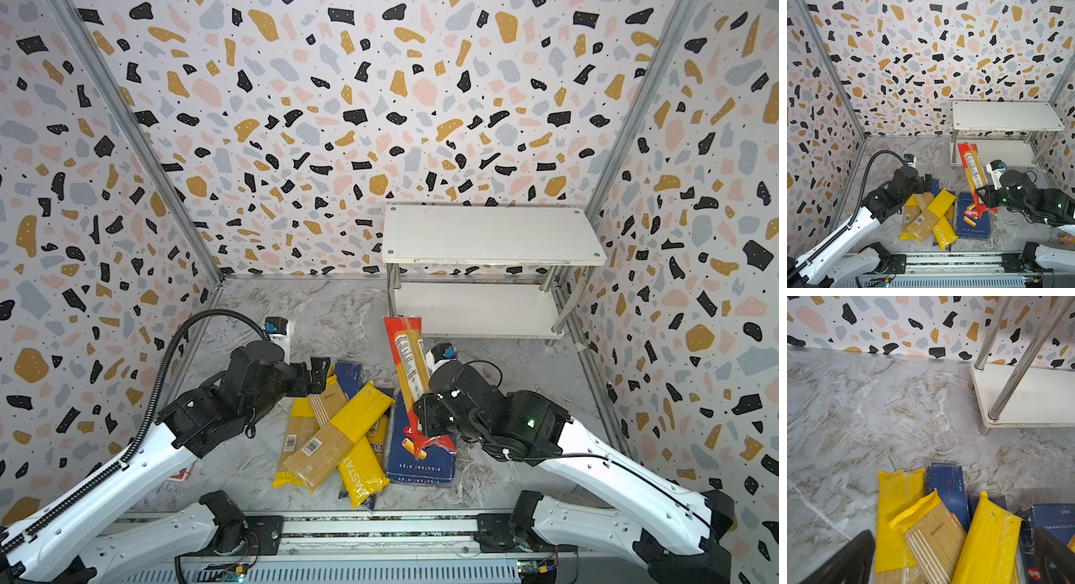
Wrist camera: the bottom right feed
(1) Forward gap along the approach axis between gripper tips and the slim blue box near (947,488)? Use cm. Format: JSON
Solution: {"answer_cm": 18.3}
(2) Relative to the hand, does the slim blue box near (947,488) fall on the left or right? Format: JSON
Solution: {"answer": "left"}
